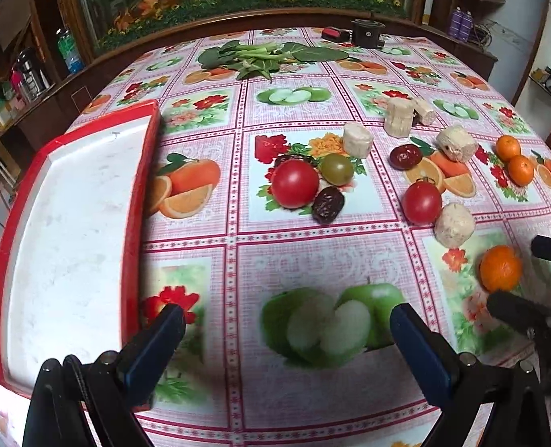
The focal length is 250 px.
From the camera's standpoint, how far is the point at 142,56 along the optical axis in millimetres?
463

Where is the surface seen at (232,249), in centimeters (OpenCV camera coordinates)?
(-2.8, 1.7, 15.7)

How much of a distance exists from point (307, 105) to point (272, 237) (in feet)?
0.551

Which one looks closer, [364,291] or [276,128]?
[364,291]

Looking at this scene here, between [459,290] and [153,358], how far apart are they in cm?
17.9

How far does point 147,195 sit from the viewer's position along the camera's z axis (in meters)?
0.190

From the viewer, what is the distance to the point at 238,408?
0.103 meters

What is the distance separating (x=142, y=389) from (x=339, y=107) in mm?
284

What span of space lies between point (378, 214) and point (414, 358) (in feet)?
0.360

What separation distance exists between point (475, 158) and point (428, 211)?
14.8 cm

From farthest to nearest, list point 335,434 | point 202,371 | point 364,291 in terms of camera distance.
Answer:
point 364,291
point 202,371
point 335,434

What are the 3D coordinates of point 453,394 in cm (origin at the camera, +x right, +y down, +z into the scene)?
(5.4, 5.2, 4.7)

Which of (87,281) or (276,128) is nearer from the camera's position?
(87,281)

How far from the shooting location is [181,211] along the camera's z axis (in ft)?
0.585

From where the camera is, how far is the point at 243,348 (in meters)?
0.122

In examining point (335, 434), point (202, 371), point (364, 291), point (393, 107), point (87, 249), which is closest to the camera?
point (335, 434)

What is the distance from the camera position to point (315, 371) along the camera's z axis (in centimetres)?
11.2

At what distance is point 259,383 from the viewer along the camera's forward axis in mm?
111

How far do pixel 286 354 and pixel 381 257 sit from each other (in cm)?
8.4

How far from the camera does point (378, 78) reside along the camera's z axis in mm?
296

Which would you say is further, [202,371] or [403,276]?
[403,276]

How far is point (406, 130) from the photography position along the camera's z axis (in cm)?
20.6

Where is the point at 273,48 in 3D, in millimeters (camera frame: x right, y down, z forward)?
(-7, -280, 322)
